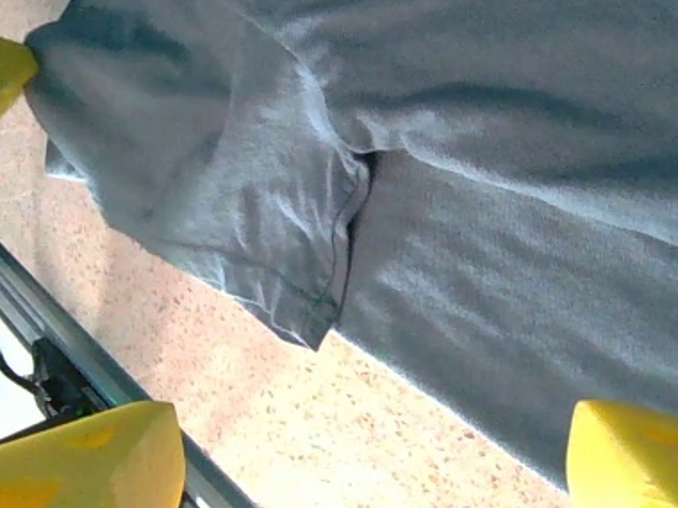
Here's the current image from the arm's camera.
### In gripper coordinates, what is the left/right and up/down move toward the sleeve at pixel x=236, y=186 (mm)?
left: 64 millimetres, down: 83 millimetres

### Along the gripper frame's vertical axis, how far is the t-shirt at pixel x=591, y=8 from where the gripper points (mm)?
up: 26 millimetres

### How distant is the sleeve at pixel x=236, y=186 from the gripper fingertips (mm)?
256 millimetres

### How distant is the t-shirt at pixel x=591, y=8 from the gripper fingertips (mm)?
153 millimetres

